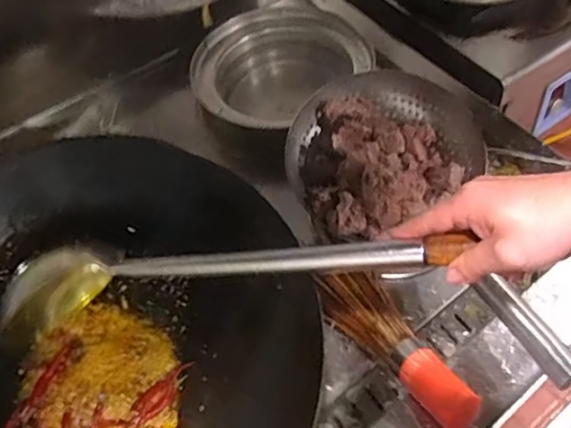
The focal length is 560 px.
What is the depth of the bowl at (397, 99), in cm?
81.6
